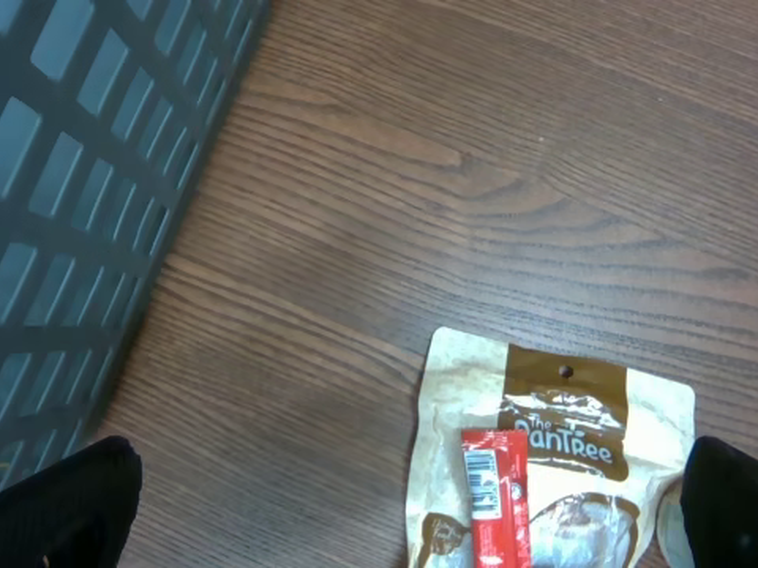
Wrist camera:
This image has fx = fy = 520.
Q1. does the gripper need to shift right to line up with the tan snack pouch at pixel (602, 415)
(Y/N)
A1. Y.

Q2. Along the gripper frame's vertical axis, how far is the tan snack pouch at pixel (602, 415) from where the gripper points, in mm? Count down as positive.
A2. 114

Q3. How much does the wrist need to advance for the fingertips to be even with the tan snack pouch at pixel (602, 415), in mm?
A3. 148

